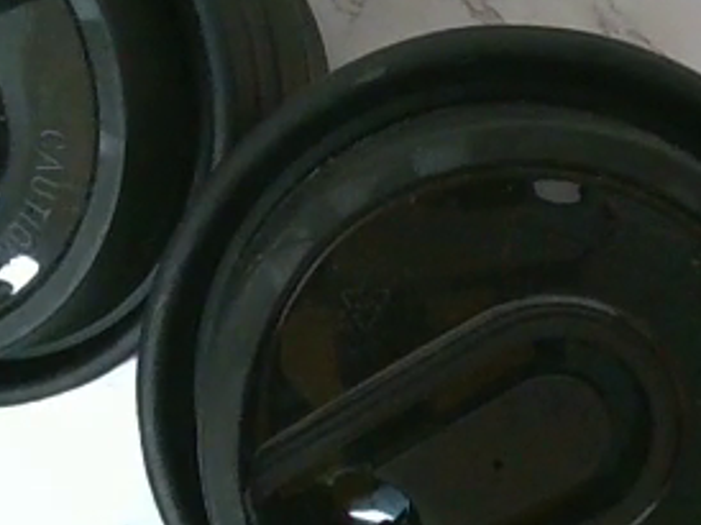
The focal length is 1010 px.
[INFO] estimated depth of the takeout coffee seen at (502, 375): 10.6 cm
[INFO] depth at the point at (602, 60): 10.7 cm
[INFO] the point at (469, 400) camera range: 10.7 cm
